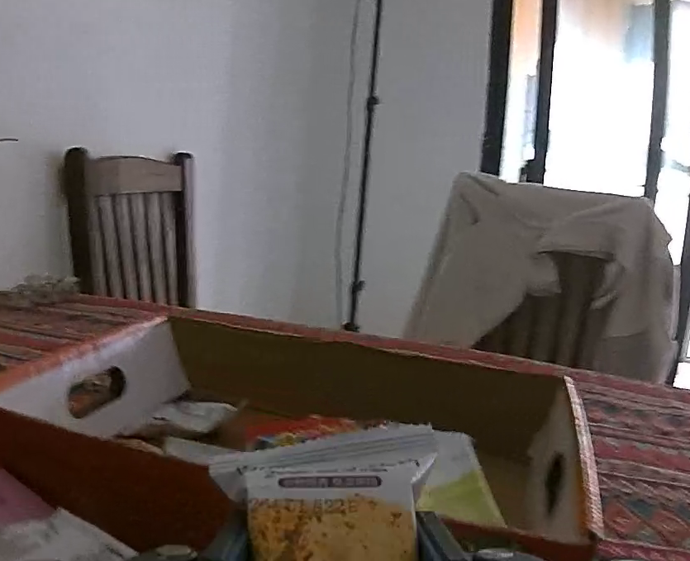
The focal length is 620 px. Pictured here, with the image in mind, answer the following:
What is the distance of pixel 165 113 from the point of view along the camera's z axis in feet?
4.155

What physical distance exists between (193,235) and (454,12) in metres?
1.182

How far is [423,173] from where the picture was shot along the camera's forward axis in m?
1.991

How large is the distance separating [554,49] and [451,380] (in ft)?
5.982

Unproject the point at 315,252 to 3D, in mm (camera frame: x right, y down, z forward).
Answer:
(-100, -96, 2083)

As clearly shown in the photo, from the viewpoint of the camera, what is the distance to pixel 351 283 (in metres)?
1.915

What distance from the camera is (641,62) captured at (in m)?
1.905

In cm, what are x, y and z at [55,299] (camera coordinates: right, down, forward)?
(-41.2, 1.6, 81.1)

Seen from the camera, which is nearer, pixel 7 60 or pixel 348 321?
pixel 7 60

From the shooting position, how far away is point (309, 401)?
472 mm

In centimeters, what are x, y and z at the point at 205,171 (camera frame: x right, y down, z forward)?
(-33.6, -27.2, 146.1)

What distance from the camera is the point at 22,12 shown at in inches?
32.32

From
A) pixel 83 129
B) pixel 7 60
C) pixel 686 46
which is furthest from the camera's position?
pixel 686 46

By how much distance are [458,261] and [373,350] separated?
0.836 metres

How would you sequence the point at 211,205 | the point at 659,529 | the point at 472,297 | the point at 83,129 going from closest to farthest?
the point at 659,529 → the point at 83,129 → the point at 472,297 → the point at 211,205

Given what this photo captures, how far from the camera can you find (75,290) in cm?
83.1

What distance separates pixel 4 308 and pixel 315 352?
53.6 centimetres

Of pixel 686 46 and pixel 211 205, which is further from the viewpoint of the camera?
pixel 686 46

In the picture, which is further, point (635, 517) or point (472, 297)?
point (472, 297)

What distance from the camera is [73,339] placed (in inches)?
25.54

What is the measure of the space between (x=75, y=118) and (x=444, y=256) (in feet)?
2.537

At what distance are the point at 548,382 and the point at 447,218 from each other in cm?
90.2

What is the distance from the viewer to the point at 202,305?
152.7cm
